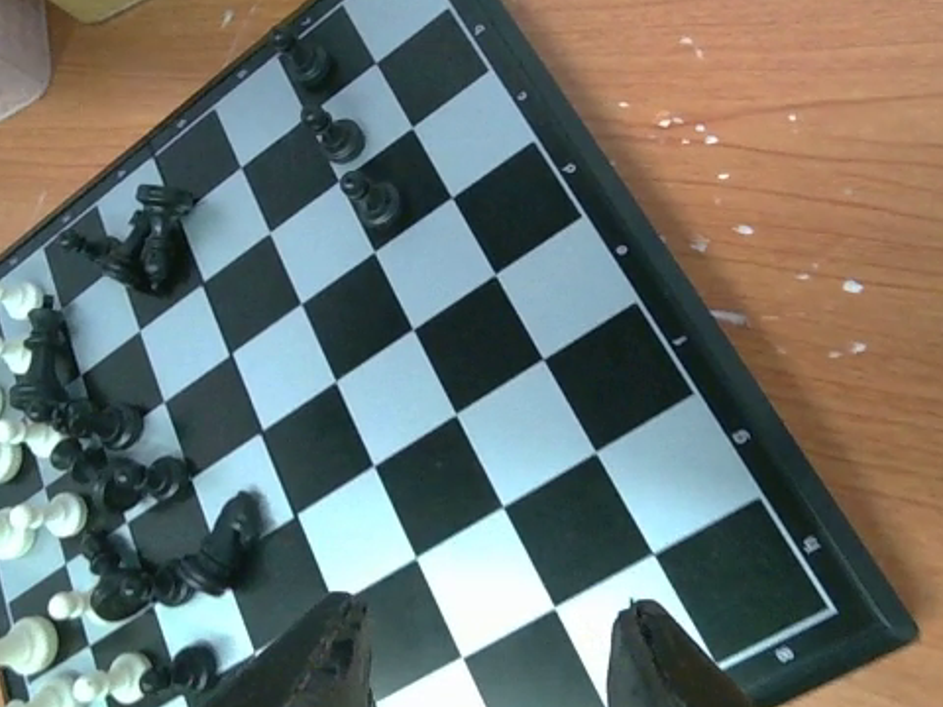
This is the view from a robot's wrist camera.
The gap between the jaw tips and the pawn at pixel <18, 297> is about 29 cm.
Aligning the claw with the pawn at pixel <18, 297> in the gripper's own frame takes 19 cm left and 4 cm down.
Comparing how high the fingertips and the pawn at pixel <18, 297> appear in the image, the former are lower.
